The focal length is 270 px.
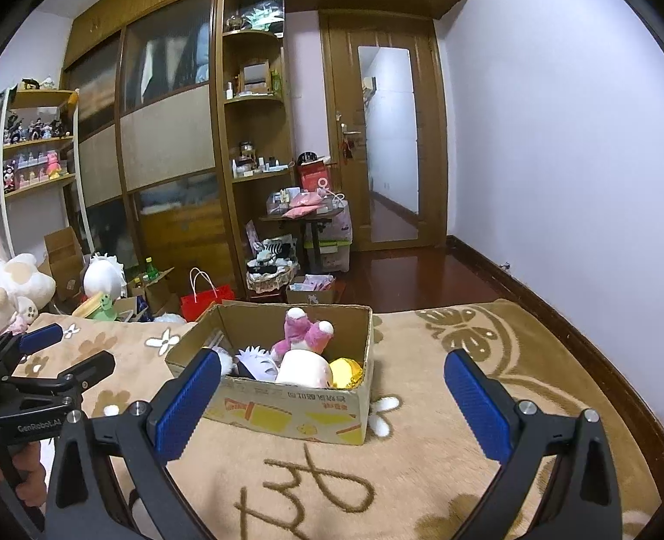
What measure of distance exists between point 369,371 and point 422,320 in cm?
23.8

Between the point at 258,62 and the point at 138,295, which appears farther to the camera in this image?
the point at 258,62

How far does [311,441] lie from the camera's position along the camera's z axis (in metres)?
0.27

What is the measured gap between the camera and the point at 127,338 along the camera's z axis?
1.574 ft

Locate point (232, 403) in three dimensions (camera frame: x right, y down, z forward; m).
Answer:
(-0.117, 0.155, 0.268)

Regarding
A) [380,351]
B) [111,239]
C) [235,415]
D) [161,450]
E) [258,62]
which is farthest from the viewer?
[111,239]

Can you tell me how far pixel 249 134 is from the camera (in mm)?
1384

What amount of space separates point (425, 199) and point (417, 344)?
1.78 metres

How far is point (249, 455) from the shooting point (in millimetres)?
254

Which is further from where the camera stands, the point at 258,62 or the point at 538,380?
the point at 258,62

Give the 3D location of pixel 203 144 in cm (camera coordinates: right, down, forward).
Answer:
(-66.9, -65.3, 116.8)

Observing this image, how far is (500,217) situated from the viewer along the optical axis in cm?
138.3

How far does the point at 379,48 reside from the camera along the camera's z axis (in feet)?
4.88

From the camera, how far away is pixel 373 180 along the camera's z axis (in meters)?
1.94

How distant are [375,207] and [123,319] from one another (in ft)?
5.98

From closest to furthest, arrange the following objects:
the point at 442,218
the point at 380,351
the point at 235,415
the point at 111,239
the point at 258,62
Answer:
1. the point at 235,415
2. the point at 380,351
3. the point at 258,62
4. the point at 111,239
5. the point at 442,218

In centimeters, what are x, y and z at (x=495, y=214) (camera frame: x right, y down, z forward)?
(102.3, -35.3, 142.0)

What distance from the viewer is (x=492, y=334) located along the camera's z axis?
0.41 metres

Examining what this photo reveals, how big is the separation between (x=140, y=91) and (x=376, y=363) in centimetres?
179.7

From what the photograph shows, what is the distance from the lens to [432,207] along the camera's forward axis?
1.98m

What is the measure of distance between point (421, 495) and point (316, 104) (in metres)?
2.03

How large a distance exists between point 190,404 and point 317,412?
0.20 meters

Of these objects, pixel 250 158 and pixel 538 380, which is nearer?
pixel 538 380
